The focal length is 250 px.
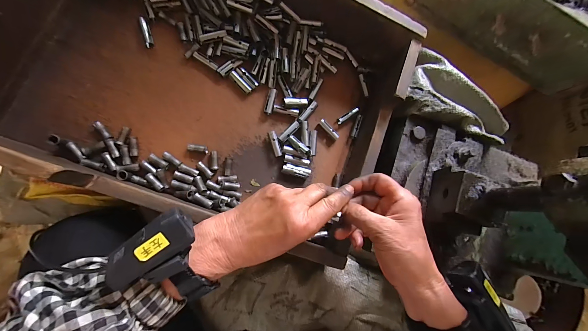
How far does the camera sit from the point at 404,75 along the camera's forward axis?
0.33m

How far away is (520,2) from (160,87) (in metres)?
0.53

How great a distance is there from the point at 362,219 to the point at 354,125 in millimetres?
177

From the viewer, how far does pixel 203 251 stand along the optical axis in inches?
9.45

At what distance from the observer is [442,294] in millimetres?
233

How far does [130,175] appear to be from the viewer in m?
0.31

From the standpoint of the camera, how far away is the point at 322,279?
34.7 cm

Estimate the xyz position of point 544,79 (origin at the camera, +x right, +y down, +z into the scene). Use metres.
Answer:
(0.446, -0.154, 0.444)

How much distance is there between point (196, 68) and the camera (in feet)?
1.14

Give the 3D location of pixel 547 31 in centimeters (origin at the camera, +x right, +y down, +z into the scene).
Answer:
(38.8, -20.5, 38.1)

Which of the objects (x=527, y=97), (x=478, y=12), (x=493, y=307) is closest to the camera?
(x=493, y=307)

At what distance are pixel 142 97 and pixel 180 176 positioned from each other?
11.9 cm

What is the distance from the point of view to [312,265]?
354mm

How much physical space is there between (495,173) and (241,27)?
43.0 centimetres

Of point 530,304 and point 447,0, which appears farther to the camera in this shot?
point 530,304

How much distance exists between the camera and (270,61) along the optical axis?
0.35 metres

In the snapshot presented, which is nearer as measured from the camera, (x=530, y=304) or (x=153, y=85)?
(x=153, y=85)

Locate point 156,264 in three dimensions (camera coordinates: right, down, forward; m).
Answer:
(-0.112, 0.081, 0.204)

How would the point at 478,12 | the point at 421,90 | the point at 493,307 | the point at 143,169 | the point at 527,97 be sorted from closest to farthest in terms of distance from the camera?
the point at 493,307, the point at 143,169, the point at 421,90, the point at 478,12, the point at 527,97

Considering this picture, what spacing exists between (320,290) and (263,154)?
20.5 centimetres

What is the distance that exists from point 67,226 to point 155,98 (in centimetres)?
18.1

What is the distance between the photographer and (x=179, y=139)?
0.33 m
